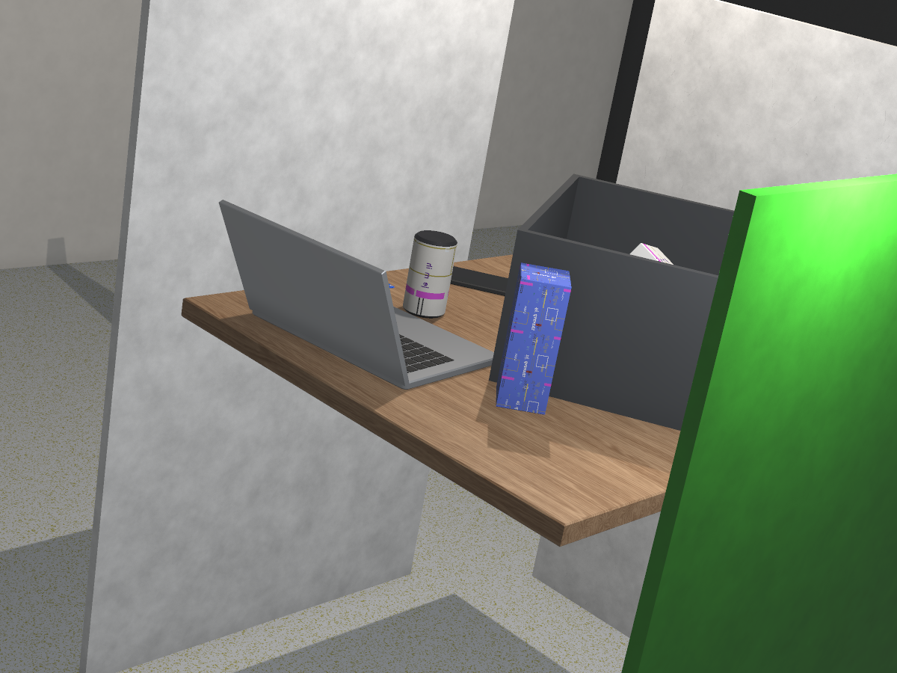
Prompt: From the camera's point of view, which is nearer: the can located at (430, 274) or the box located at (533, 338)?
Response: box

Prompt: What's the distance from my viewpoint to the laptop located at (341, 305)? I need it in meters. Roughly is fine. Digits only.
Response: 1.9

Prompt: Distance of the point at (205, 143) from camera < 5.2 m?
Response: yes

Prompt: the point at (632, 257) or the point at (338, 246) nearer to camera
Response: point at (632, 257)

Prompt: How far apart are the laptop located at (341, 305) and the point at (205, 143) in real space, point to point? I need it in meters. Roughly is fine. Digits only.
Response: 0.5

